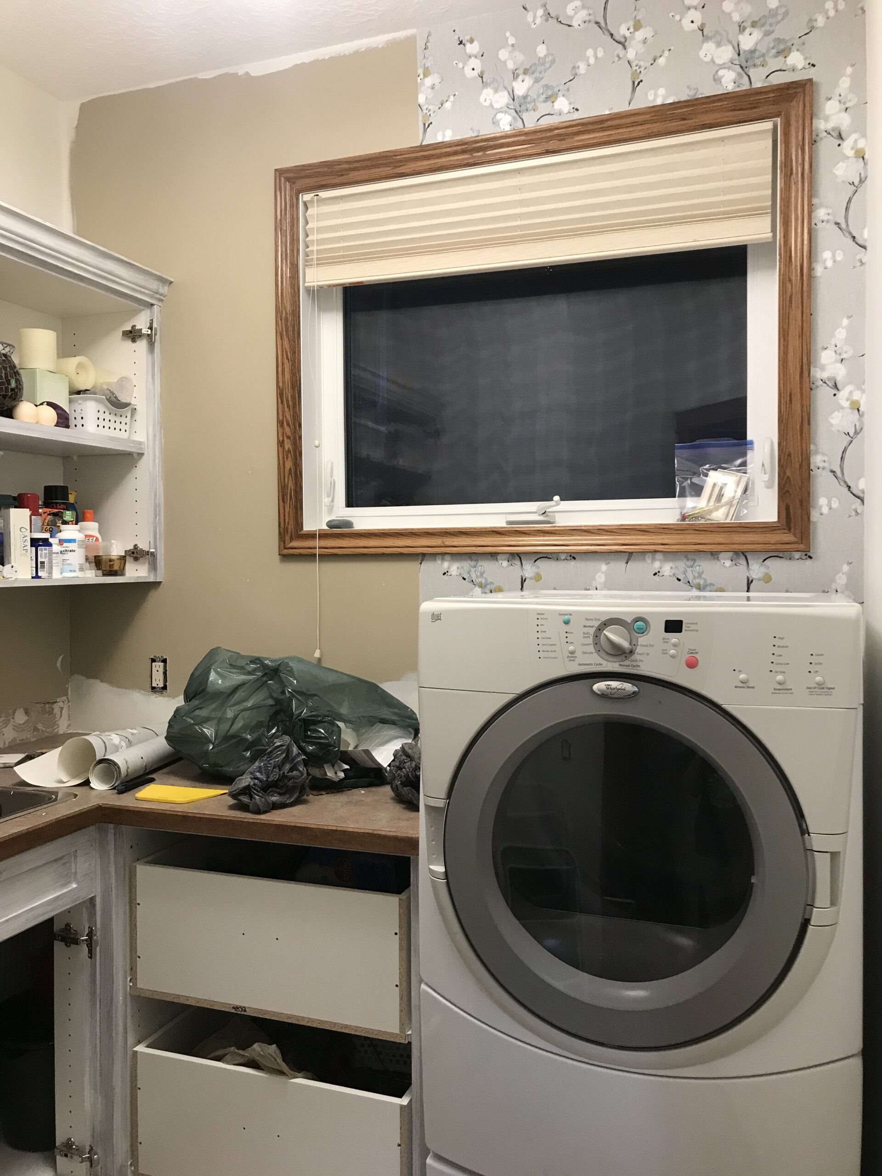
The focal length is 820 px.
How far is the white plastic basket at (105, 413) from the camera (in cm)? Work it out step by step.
Endpoints: (68, 409), (131, 420)
Real size ~ 16.1 cm
Apparent size = sqrt((131 - 68)**2 + (420 - 409)**2) = 64 px
Depth = focal length * real size / apparent size = 820 * 16.1 / 64 = 206.3 cm
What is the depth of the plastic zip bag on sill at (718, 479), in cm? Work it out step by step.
Endpoints: (718, 438), (718, 522)
Real size ~ 18.9 cm
Apparent size = 522 - 438 = 84 px
Depth = focal length * real size / apparent size = 820 * 18.9 / 84 = 184.5 cm
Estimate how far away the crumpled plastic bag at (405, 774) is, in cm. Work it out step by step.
Endpoints: (411, 741), (411, 805)
Real size ~ 12.4 cm
Apparent size = 805 - 741 = 64 px
Depth = focal length * real size / apparent size = 820 * 12.4 / 64 = 158.9 cm
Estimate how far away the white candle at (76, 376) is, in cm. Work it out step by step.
Endpoints: (57, 370), (95, 370)
Real size ~ 9.8 cm
Apparent size = 95 - 57 = 38 px
Depth = focal length * real size / apparent size = 820 * 9.8 / 38 = 211.5 cm
